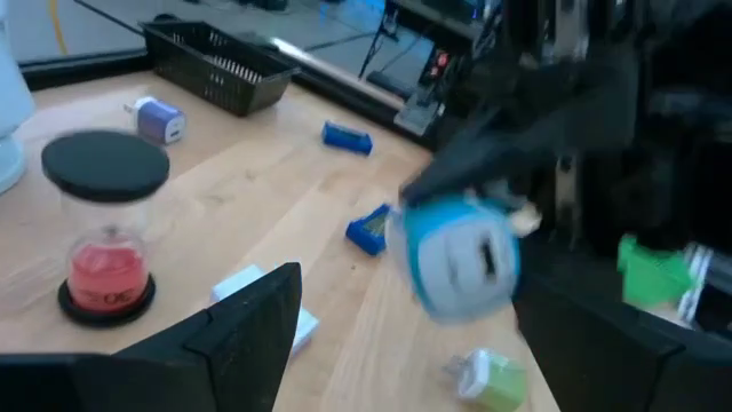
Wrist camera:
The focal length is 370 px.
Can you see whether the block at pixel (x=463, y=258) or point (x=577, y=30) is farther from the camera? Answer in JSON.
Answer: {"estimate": "point (x=577, y=30)"}
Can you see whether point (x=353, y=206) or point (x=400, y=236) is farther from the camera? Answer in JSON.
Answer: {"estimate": "point (x=353, y=206)"}
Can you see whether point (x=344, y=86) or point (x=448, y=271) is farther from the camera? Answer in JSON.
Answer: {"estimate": "point (x=344, y=86)"}
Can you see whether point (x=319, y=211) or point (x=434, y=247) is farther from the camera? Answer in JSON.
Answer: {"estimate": "point (x=319, y=211)"}
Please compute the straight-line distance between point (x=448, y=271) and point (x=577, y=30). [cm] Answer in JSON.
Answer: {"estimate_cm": 10.7}
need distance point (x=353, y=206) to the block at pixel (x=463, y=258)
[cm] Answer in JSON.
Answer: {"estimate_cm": 28.5}
